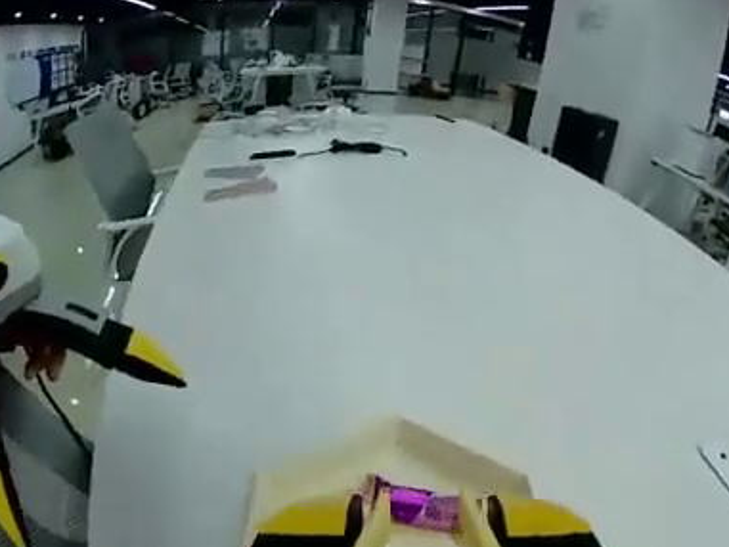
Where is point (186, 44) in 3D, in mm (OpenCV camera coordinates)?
(-3108, -3860, 5519)

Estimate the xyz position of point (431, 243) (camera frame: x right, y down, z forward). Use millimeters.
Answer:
(104, -47, 626)

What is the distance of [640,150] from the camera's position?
222.9 cm

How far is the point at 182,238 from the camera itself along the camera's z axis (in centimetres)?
61.3

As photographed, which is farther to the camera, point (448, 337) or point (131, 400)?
point (448, 337)

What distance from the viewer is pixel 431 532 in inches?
9.38

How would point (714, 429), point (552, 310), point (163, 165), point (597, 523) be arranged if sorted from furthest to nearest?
point (163, 165)
point (552, 310)
point (714, 429)
point (597, 523)

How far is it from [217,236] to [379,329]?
0.335 metres

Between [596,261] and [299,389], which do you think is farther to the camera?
[596,261]

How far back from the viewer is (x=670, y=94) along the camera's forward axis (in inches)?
81.23

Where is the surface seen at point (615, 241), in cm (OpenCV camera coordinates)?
(51.0, -7.8, 71.5)

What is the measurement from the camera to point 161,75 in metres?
5.665

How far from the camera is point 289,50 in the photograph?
579.7 cm

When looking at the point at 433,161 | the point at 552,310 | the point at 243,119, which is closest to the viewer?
the point at 552,310

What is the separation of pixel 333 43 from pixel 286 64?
3.656 feet

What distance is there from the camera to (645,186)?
7.754ft

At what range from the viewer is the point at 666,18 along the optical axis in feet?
5.724

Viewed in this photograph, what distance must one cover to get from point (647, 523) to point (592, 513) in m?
0.058

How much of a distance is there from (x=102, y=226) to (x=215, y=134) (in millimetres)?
474

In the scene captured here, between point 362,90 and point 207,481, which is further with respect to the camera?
point 362,90

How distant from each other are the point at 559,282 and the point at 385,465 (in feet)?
1.344

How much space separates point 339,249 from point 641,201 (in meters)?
2.773

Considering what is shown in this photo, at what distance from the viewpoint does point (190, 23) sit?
5.351m
